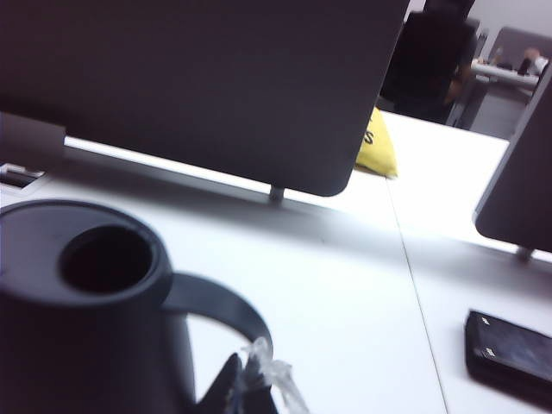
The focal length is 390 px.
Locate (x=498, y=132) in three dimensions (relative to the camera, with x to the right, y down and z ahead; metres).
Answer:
(2.017, -0.679, 3.649)

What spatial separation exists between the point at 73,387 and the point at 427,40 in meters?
3.054

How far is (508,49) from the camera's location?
345.0 centimetres

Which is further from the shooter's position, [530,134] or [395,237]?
[395,237]

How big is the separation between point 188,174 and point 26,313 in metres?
0.483

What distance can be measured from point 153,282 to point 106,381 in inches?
1.93

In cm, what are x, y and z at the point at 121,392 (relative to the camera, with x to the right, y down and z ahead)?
(-7.5, 8.8, 18.6)

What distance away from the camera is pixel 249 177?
0.595m

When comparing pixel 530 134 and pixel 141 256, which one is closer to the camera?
pixel 141 256

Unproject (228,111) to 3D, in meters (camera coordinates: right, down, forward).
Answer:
(-0.073, -0.132, 0.549)

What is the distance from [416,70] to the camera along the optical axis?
2889 mm

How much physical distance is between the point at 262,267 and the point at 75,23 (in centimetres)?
40.3

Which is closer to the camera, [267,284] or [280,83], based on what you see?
[267,284]

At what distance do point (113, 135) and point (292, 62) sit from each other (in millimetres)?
290

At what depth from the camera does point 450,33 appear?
8.748 ft

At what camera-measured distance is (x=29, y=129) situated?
57.2 centimetres

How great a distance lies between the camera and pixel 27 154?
1.887 ft

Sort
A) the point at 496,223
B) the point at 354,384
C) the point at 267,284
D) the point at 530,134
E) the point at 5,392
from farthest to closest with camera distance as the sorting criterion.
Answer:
the point at 496,223, the point at 530,134, the point at 267,284, the point at 354,384, the point at 5,392

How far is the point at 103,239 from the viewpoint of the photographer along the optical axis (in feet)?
0.662

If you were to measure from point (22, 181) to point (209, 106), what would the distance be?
0.862 ft

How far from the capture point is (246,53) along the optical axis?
0.509 m

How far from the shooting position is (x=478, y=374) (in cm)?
39.5

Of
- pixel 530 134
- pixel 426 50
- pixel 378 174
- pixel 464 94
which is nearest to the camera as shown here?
pixel 530 134
